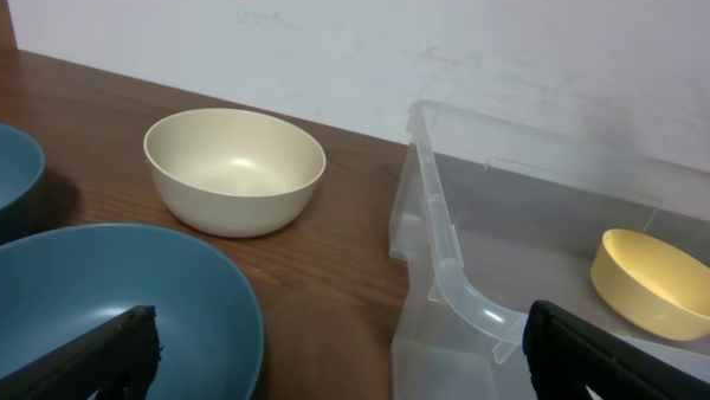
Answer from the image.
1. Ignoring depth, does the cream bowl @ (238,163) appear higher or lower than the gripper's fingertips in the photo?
higher
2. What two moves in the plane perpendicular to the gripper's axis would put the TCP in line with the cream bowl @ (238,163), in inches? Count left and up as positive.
(4.3, -3.8)
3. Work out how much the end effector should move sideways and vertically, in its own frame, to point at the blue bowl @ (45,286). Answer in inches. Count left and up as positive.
(7.2, -3.6)
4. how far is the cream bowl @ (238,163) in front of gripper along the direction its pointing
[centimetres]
33.5
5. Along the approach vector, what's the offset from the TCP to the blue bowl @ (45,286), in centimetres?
11.7
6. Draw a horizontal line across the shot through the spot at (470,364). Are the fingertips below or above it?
above
